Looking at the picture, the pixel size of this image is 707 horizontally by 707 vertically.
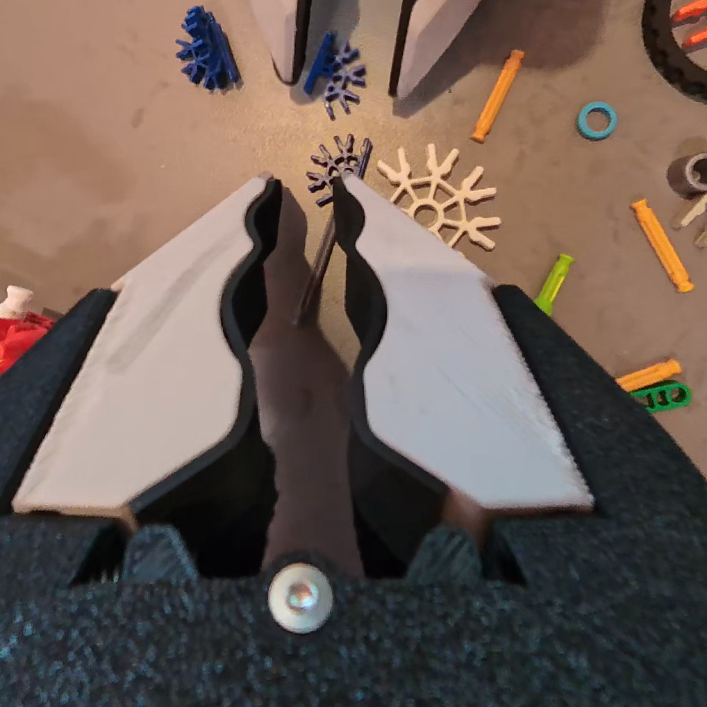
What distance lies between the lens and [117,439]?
0.072m

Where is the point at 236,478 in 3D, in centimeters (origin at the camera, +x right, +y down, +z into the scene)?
(-1.5, 1.5, 7.4)

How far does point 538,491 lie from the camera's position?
7.1 centimetres

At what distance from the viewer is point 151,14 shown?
0.470 feet

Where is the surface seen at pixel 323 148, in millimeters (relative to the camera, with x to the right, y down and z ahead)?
(-9, -58, 148)

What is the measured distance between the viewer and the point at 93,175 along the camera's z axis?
153mm

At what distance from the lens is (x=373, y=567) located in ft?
0.558

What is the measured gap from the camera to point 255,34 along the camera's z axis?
14.3cm

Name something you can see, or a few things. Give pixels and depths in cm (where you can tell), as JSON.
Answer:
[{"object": "darker blue connector", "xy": [339, 162]}, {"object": "thin dark rod", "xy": [321, 267], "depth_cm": 15.4}]

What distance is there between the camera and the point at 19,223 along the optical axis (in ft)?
0.516

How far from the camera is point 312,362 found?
0.527ft
